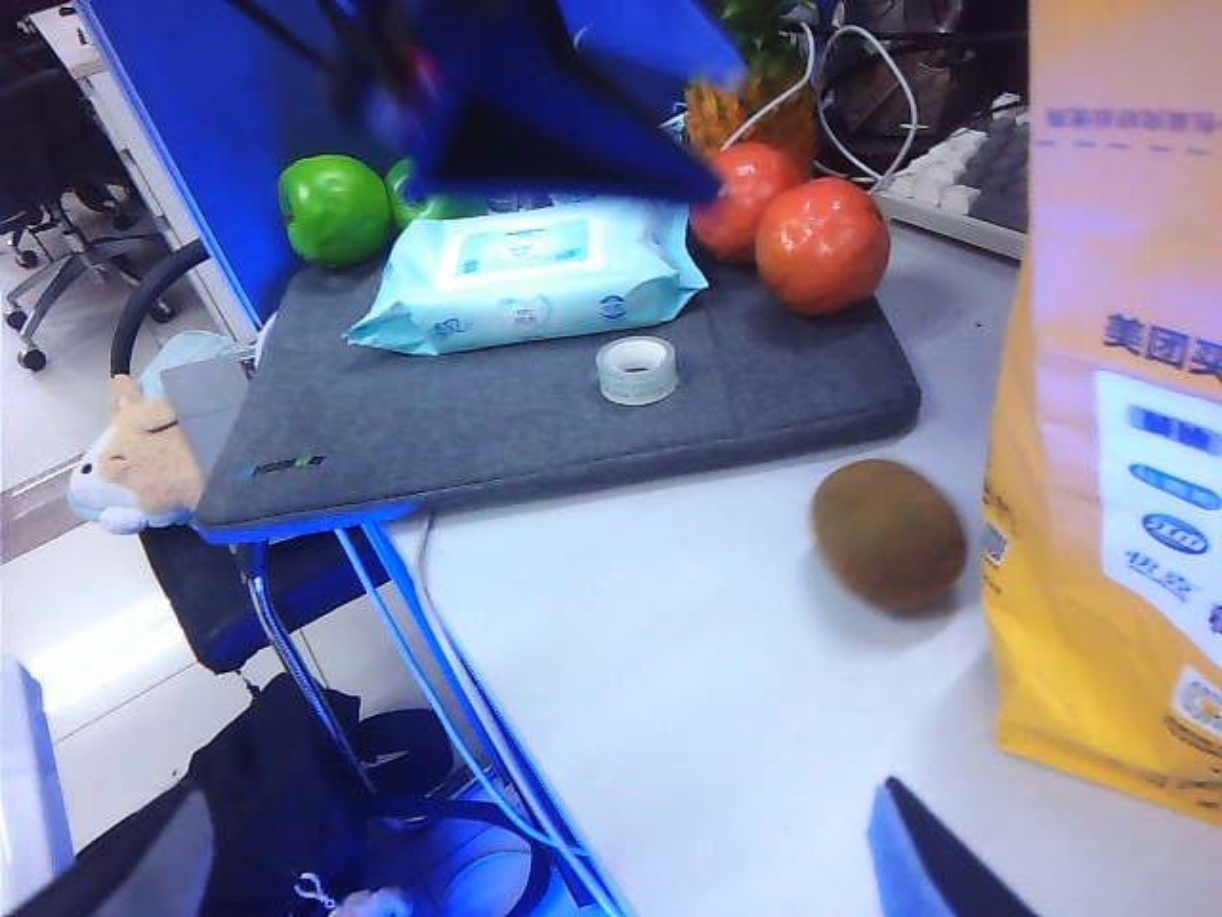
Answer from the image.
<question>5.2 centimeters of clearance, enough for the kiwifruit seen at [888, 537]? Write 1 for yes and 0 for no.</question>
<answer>0</answer>
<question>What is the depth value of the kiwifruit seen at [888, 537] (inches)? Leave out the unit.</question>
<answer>14.6</answer>
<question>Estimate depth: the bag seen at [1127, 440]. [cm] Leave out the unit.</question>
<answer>20.2</answer>
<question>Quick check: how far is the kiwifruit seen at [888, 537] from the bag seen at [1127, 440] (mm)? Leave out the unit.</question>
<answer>175</answer>
